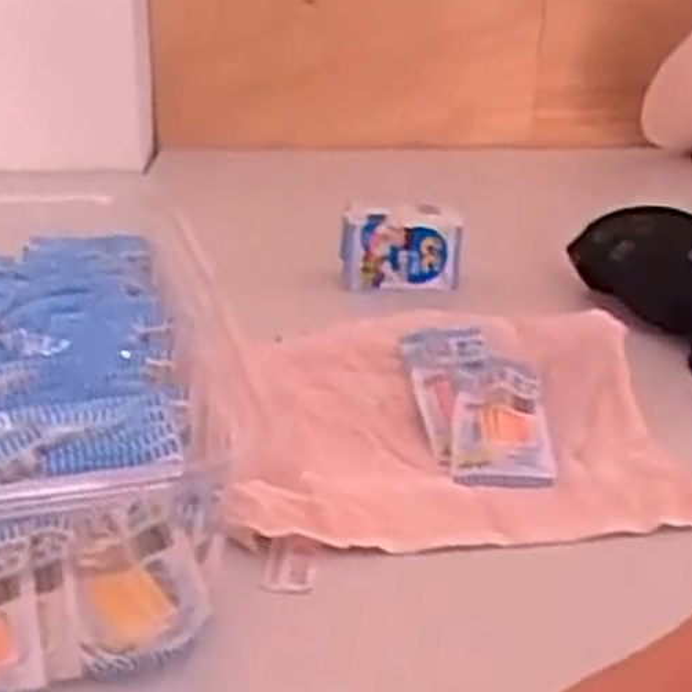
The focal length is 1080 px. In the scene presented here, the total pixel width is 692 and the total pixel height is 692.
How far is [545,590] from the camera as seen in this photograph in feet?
2.02

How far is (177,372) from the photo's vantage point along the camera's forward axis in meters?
0.64

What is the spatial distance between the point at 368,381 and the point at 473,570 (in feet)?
0.58

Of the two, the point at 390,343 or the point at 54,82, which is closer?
the point at 390,343

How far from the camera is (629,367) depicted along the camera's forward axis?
0.80 meters

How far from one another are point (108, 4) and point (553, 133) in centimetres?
68.4

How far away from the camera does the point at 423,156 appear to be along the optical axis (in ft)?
5.47

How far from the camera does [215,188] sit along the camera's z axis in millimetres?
1481

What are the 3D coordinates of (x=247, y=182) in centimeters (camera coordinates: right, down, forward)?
(-13.5, -22.4, 147.0)

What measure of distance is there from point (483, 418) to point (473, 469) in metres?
0.05

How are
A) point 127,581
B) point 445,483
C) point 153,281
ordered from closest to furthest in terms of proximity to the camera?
point 127,581
point 445,483
point 153,281

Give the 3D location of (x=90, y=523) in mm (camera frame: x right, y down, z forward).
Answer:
(-114, 79, 477)

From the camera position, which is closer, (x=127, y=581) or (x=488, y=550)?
(x=127, y=581)

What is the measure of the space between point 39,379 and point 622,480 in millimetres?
368

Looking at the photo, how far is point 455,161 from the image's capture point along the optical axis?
159.6cm

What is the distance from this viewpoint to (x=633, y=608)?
0.60 metres

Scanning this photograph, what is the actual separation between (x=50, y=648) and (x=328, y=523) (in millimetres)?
197

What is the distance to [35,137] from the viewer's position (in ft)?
5.42

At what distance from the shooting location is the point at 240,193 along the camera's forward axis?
147.3cm

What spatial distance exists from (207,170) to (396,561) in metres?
0.96

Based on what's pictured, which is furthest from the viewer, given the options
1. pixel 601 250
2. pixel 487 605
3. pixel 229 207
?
pixel 229 207

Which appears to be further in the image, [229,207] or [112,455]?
[229,207]

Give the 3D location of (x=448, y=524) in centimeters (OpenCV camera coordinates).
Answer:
(6.1, 10.6, 65.0)
